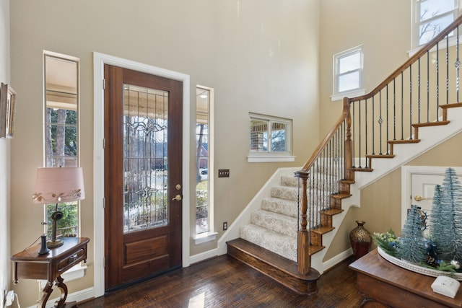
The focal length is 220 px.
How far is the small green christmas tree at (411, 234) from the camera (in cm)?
139.9
